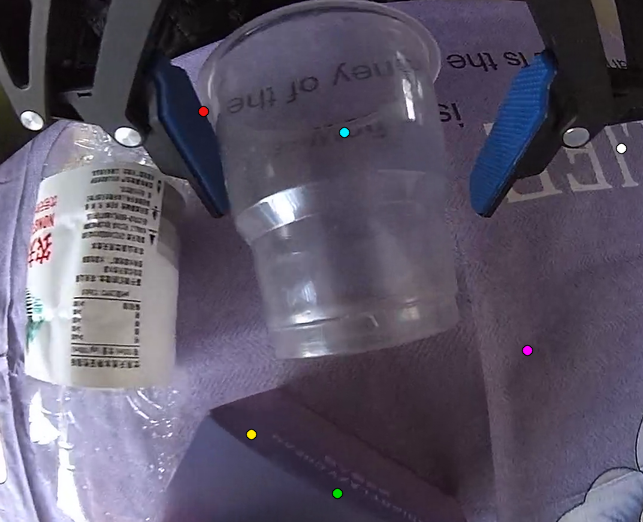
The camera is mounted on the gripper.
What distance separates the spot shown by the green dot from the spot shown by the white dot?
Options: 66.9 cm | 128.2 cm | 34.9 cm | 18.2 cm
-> 18.2 cm
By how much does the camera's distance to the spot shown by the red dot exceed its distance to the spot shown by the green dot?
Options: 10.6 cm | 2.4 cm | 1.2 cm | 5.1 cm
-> 2.4 cm
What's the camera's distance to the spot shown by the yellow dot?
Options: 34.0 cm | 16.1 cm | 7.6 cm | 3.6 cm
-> 7.6 cm
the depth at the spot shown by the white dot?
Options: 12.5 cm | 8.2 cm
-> 12.5 cm
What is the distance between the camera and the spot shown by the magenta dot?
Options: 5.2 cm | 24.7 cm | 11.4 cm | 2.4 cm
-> 11.4 cm
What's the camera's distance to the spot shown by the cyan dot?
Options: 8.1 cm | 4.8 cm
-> 8.1 cm
